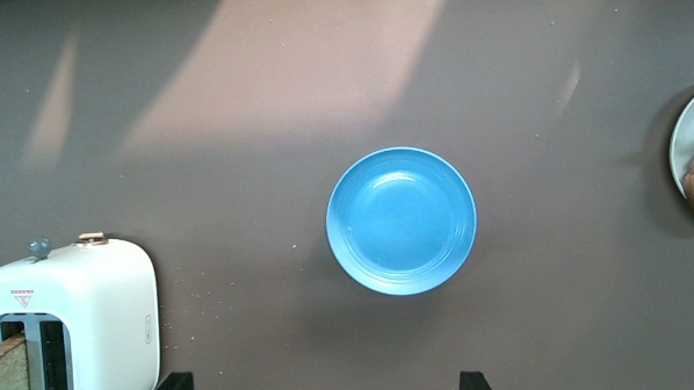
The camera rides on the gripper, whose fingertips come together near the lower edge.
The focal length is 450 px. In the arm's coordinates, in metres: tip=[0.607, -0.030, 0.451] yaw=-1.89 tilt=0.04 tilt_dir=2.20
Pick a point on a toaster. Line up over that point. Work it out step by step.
Toaster: at (80, 300)
Where the gripper would land: (358, 215)
Gap right in the picture ≈ -0.292 m
Gap up in the picture ≈ -0.065 m
Picture right, in the arm's axes = (cos(yaw), sin(yaw)) = (cos(-1.89), sin(-1.89)) = (-0.314, -0.949)
Picture up, in the arm's axes = (-sin(yaw), cos(yaw)) = (0.949, -0.314)
Move = gap right * picture right + gap up * picture up = -0.292 * (-0.314, -0.949) + (-0.065) * (0.949, -0.314) = (0.030, 0.298) m
New position = tip + move = (0.607, -0.030) + (0.030, 0.298) = (0.637, 0.268) m
Distance to move = sqrt(0.030^2 + 0.298^2) = 0.300 m
Lined up before the move (within 0.02 m)? 0.300 >= 0.02, so no
